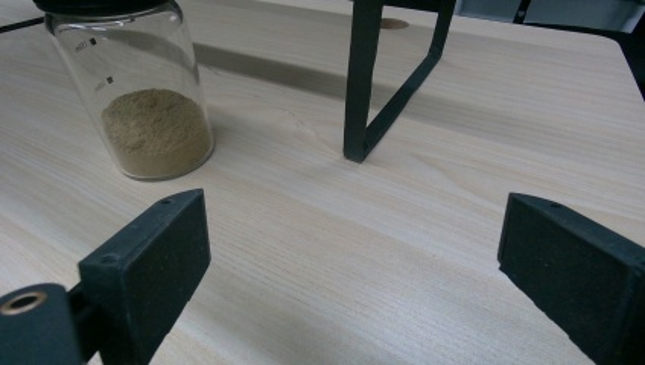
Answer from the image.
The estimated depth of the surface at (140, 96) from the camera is ninety-one millimetres.
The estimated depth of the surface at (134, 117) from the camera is ninety-four millimetres.
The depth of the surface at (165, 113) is ninety-seven millimetres.
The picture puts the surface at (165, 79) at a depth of ninety-three millimetres.
